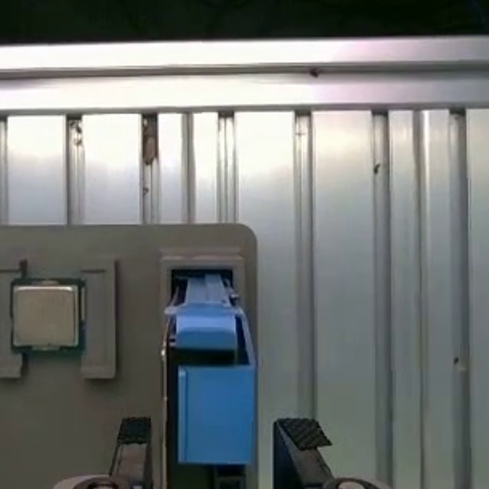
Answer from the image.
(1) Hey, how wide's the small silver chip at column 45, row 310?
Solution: approx. 3.3 cm
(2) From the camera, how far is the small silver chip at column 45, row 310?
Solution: approx. 31.2 cm
